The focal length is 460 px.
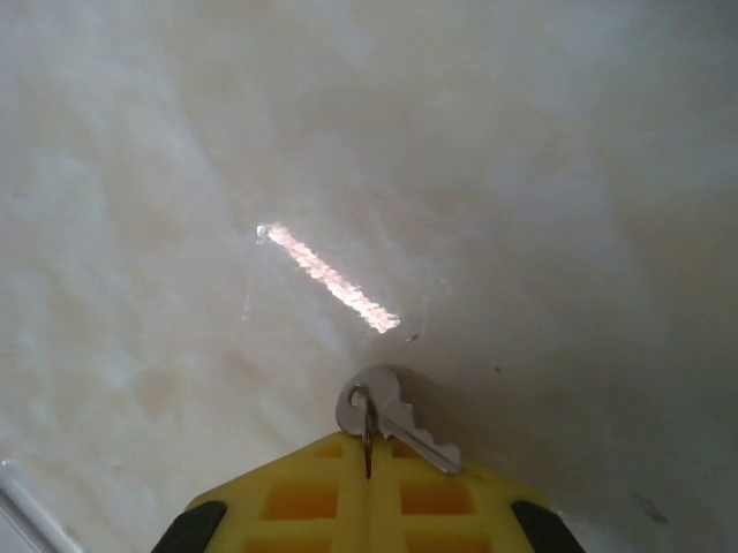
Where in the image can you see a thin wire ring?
(367, 437)

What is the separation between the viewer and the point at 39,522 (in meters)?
0.142

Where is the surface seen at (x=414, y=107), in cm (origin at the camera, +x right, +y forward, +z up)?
(0.8, 8.1, 3.1)

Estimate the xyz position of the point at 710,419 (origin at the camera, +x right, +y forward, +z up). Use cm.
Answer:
(5.6, 7.3, -2.3)

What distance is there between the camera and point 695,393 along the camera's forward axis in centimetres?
7.3

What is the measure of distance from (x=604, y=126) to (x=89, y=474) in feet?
0.507

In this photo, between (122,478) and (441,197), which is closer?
(441,197)

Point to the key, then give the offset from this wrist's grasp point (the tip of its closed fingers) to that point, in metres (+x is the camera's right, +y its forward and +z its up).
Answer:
(404, 426), offset (0.006, -0.008, 0.008)

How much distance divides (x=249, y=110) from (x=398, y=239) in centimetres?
4.1

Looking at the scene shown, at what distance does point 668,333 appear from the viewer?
7.3 centimetres

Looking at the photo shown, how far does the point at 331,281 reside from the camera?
0.093m

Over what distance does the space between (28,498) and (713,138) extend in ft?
0.647

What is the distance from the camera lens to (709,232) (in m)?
0.069

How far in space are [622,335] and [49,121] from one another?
13.7cm

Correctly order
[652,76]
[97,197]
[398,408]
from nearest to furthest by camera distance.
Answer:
[652,76], [398,408], [97,197]

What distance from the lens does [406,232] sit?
3.36 inches

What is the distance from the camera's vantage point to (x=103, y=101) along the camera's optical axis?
0.105 m

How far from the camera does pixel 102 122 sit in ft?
0.348

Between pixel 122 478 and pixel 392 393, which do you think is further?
pixel 122 478
